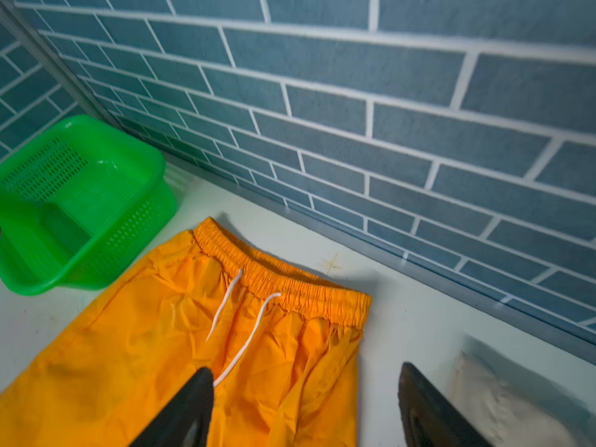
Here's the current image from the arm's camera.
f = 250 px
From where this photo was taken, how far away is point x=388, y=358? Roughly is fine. 298 millimetres
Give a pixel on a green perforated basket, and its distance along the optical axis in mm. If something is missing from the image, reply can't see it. x=65, y=278, 341 millimetres
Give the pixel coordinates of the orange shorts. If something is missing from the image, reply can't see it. x=189, y=348
